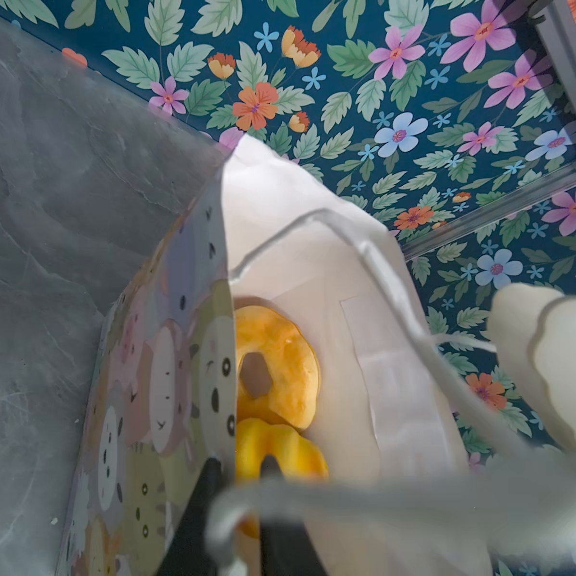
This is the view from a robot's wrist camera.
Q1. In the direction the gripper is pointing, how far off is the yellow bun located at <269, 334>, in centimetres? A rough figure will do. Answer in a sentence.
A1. The gripper's remaining advance to be level with the yellow bun located at <269, 334> is 13 cm.

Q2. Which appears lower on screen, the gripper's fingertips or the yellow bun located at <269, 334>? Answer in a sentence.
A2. In the photo, the gripper's fingertips appear lower than the yellow bun located at <269, 334>.

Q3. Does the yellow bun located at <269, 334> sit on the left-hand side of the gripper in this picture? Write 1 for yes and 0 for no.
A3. 0

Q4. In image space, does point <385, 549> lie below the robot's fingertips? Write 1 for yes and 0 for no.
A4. 1.

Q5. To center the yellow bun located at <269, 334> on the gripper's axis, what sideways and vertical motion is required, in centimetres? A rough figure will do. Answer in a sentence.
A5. The gripper should go 2 cm to the right and 4 cm down.

